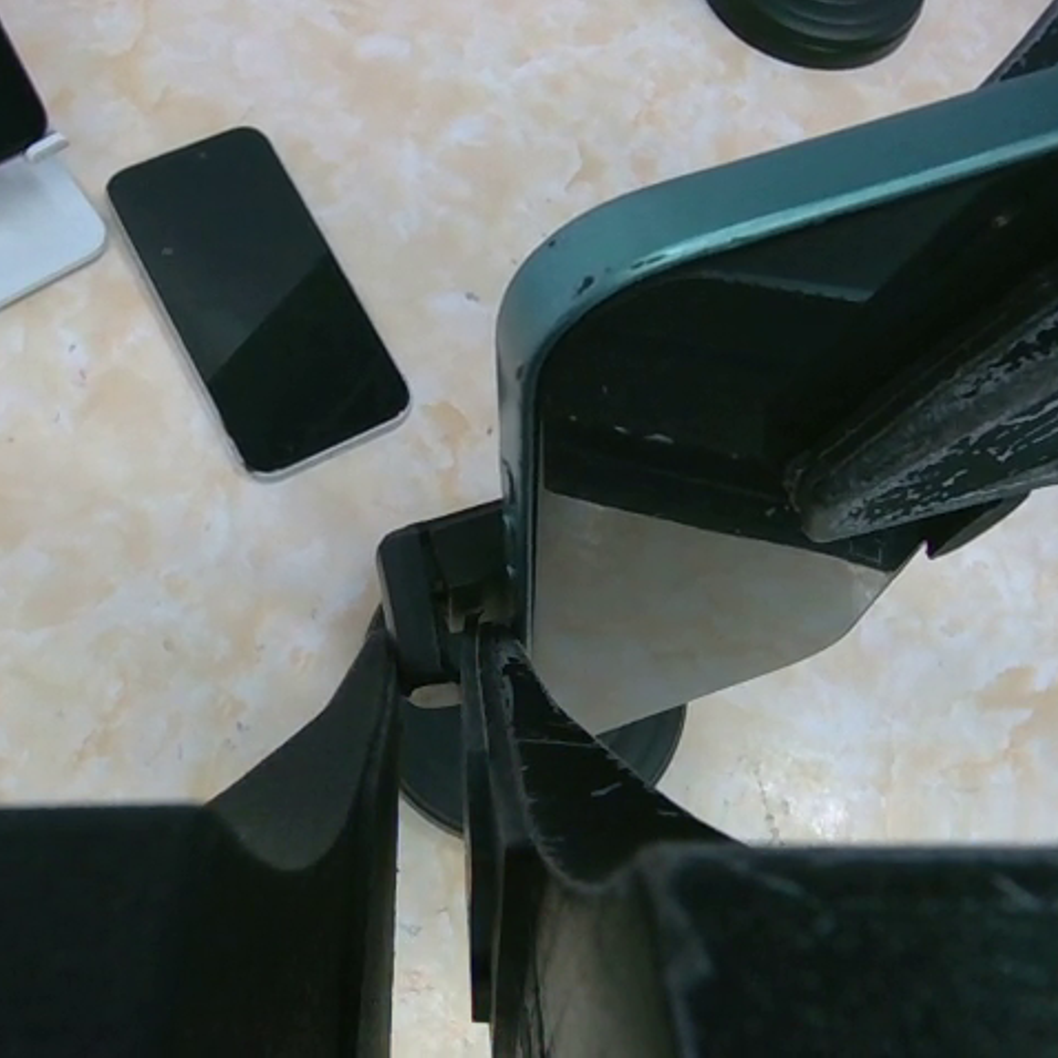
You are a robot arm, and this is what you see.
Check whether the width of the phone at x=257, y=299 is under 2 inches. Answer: nope
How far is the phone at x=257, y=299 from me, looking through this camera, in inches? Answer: 14.8 inches
